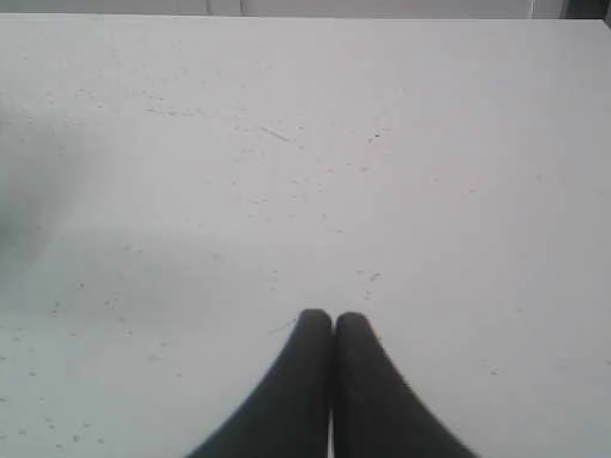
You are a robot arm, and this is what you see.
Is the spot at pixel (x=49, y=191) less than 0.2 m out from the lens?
no
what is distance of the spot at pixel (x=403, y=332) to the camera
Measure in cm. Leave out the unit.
33
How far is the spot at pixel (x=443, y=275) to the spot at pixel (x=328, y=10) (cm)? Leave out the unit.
89
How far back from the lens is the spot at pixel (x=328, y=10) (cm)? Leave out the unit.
113
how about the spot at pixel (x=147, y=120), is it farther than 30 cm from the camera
yes
